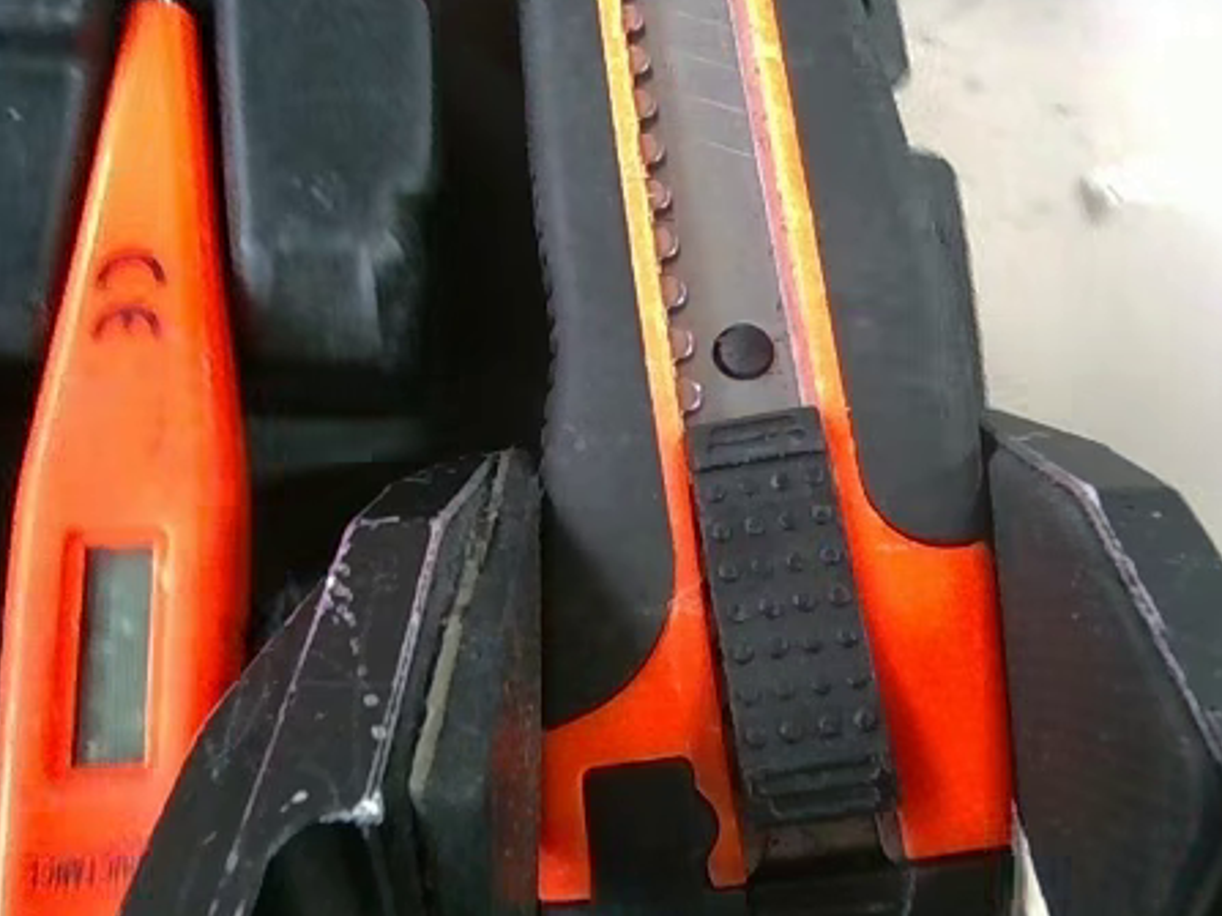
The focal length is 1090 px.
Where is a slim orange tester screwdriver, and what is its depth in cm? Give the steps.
Pixel: (110, 583)
Edges: (25, 458), (248, 477)
Size in pixels = √((248 − 25)² + (477 − 458)²) = 224 px
True size ≈ 1.7 cm
Depth = focal length × true size / size in pixels = 1090 × 1.7 / 224 = 8.3 cm
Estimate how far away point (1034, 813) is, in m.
0.085
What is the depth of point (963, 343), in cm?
10.1
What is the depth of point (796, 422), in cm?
9.6
